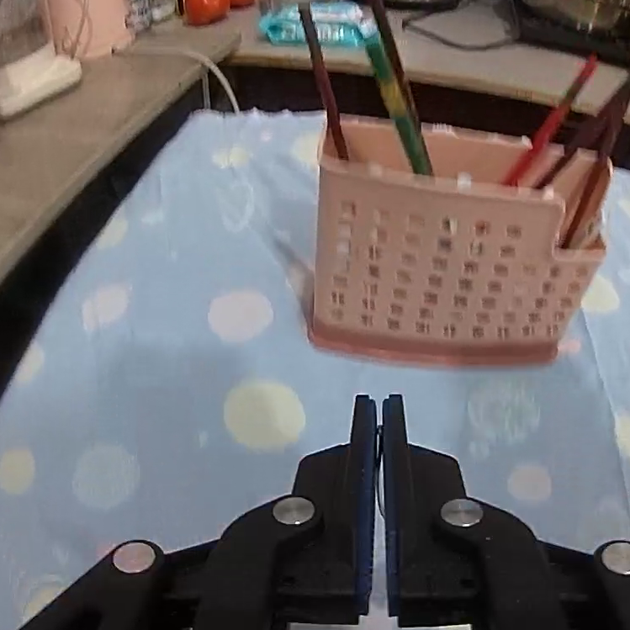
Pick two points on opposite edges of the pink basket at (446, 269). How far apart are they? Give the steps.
Physical size ≈ 16.1 cm
Edges: (446, 364), (469, 131)
Size in the image = √((469 − 446)² + (364 − 131)²) = 234 px
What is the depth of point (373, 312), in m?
0.336
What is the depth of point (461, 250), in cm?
29.6
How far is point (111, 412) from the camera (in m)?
0.305
